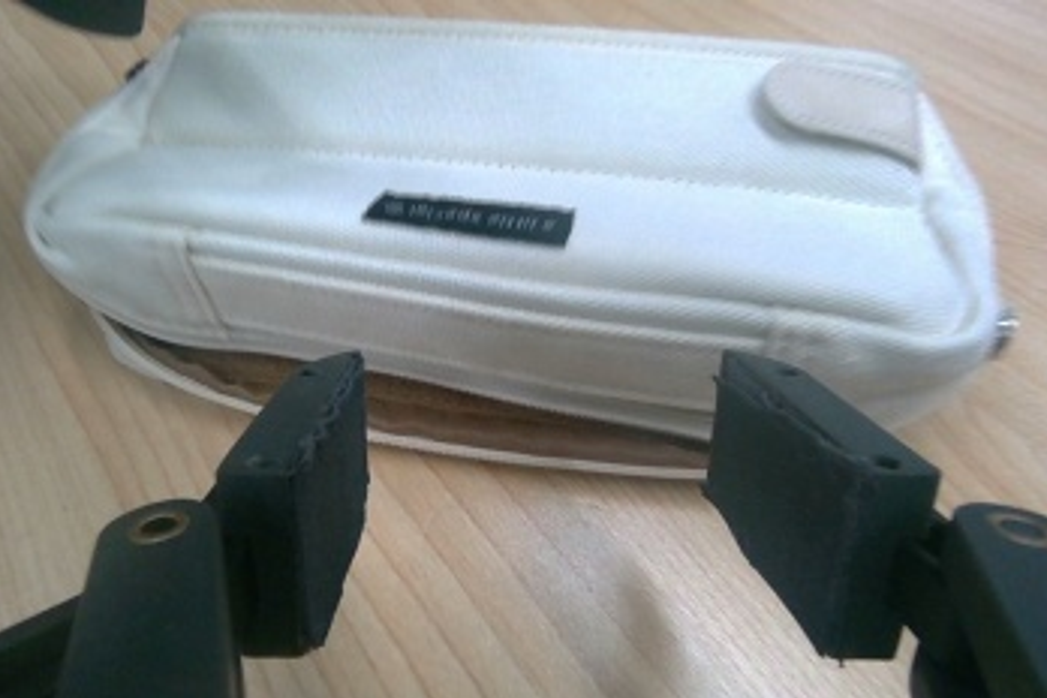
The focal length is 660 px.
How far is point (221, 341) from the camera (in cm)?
15.2
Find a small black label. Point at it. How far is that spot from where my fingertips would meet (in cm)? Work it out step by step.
Where the fingertips would meet: at (535, 398), depth ~ 11.2 cm
Small black label: at (503, 221), depth ~ 12.7 cm
Forward = object depth - fingertip depth = 12.7 - 11.2 = 1.5 cm
Right of the fingertips ~ -0.5 cm
Down from the fingertips ~ -3.4 cm
Straight-line distance = sqrt(forward**2 + right**2 + down**2) = sqrt(1.5**2 + (-0.5)**2 + (-3.4)**2) = 3.7 cm
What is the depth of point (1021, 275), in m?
0.18
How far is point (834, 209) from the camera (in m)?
0.14
